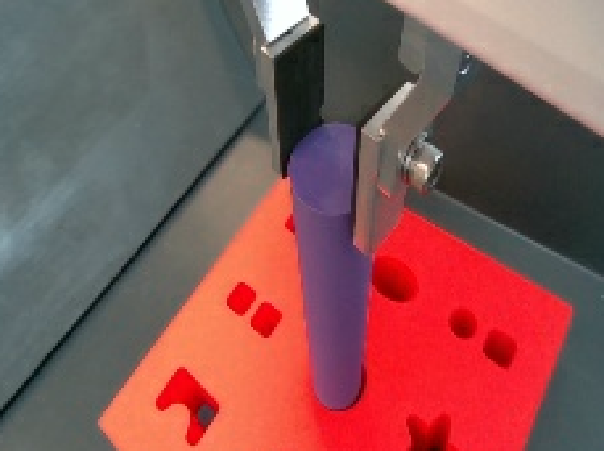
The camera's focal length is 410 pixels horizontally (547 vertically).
I need the width of the long smooth purple rod near <333, 272>. Report lengths in cm. Just the number.
Answer: 2.8
What's the biggest dimension of the long smooth purple rod near <333, 272> (cm)? Just the number.
Answer: 13.8
What's the distance from my viewpoint to the long smooth purple rod near <333, 272> (cm)? Just the number.
Answer: 16.4
